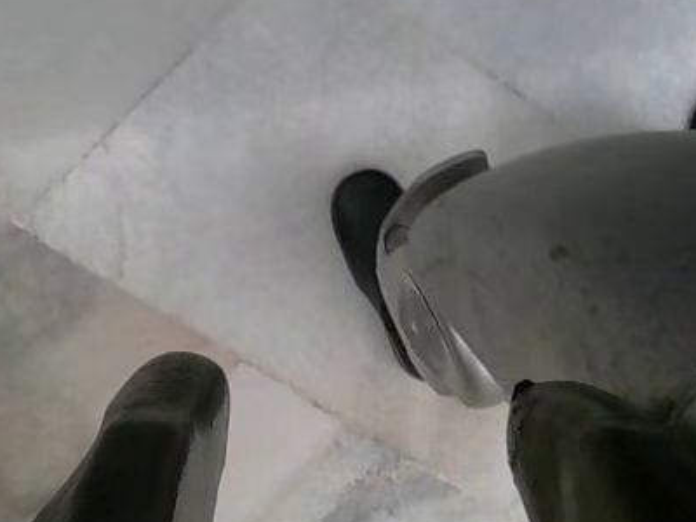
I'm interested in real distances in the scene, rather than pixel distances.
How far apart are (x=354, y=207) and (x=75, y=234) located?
0.789ft

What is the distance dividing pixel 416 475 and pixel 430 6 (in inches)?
16.27

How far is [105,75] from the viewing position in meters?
0.59

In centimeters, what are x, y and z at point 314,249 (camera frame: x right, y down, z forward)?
(-3.1, -0.9, 62.3)

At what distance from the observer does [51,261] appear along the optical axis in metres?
0.60

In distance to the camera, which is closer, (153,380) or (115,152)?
(153,380)

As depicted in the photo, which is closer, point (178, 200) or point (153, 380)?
point (153, 380)

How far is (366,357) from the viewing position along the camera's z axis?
2.102 ft

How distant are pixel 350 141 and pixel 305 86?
0.193 feet

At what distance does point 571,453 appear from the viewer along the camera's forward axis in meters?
0.08

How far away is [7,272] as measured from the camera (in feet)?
1.96

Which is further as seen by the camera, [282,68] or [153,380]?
[282,68]

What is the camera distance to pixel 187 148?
1.975 feet

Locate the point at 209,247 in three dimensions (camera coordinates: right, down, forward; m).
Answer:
(-0.121, -0.011, 0.616)

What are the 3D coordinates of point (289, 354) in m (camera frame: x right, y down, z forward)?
(-0.053, 0.084, 0.636)

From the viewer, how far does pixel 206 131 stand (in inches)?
23.65

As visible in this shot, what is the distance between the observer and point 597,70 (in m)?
0.61

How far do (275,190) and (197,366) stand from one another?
1.705 feet

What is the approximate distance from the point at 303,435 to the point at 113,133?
1.033 feet

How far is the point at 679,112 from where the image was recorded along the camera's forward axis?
62.2 centimetres

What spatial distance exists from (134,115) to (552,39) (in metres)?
0.35
